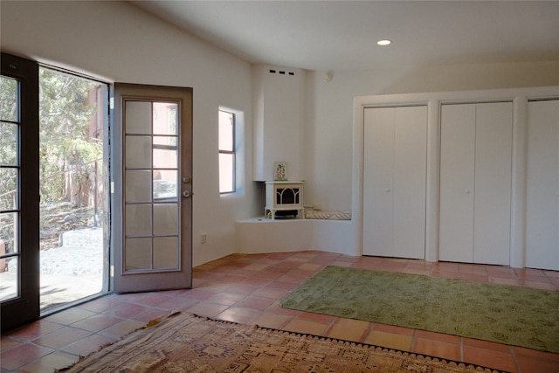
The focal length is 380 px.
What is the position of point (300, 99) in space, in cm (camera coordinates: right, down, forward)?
(34, -138, 604)

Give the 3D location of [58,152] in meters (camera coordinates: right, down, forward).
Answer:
(-3.66, -0.56, 6.34)

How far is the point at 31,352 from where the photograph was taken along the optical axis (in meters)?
2.45

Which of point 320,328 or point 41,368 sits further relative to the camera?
point 320,328

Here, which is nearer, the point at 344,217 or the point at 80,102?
the point at 344,217

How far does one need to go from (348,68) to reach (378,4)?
2305mm

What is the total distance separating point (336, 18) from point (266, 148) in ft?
7.63

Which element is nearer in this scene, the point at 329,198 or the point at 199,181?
the point at 199,181

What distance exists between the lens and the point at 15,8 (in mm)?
2719

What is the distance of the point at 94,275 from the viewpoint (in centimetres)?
464

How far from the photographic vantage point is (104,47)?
3.48m

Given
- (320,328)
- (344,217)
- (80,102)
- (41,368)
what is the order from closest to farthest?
(41,368), (320,328), (344,217), (80,102)

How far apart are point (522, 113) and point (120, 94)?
4.58 metres

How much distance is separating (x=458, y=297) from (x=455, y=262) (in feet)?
5.00

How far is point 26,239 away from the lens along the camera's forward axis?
287 centimetres

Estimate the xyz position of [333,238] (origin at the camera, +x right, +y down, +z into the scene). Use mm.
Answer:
(780, 748, 5562)

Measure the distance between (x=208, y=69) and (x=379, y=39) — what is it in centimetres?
213

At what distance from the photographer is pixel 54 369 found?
2.26 metres

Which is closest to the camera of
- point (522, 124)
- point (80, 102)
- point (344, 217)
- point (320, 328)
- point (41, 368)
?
point (41, 368)

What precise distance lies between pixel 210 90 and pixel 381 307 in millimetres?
3293

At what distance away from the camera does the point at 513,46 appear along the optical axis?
4.63 m

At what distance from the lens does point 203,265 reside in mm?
4785

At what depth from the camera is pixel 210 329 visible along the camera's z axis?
9.20 ft
